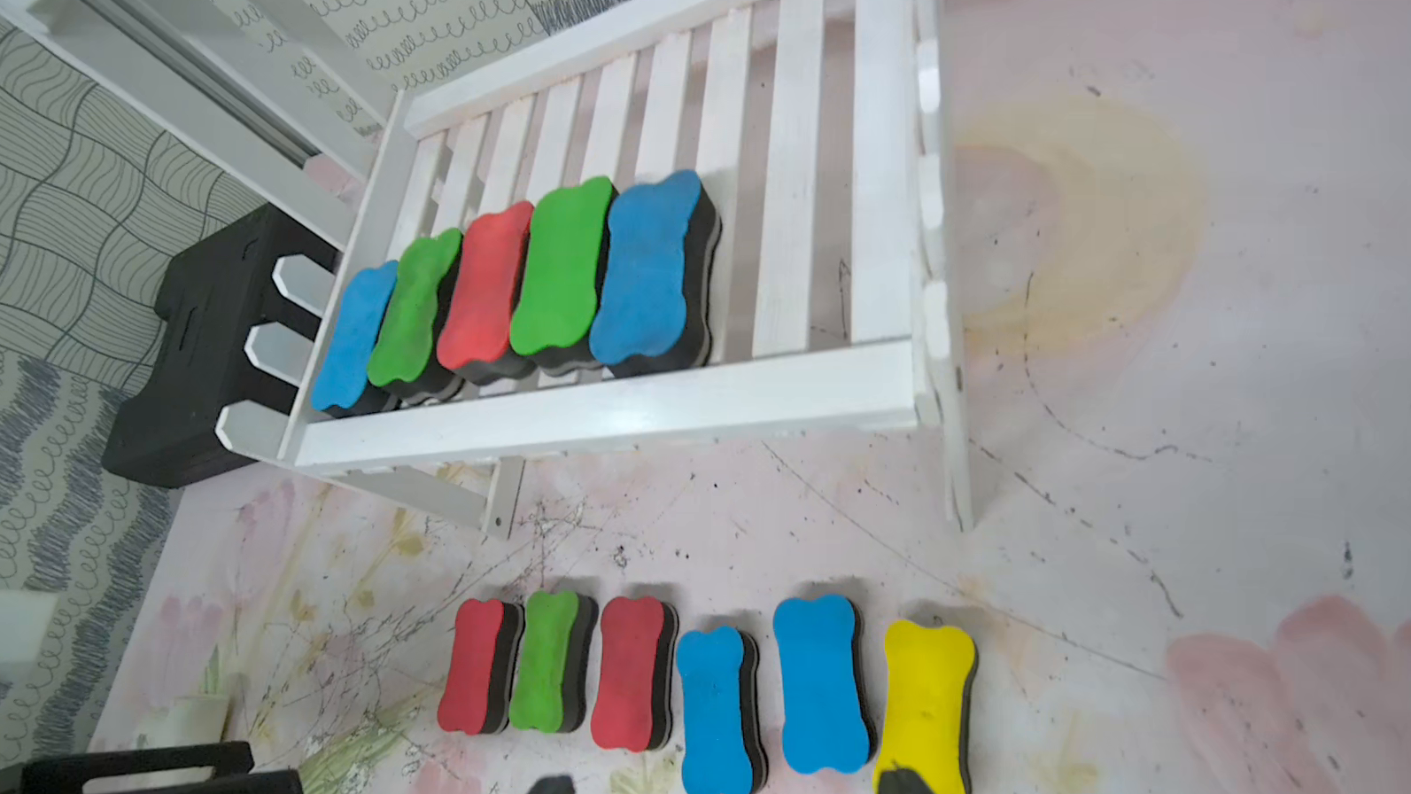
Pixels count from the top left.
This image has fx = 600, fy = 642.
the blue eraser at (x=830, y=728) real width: 3.5 centimetres
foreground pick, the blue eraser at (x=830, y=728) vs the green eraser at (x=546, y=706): the blue eraser
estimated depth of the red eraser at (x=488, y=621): 35.7 centimetres
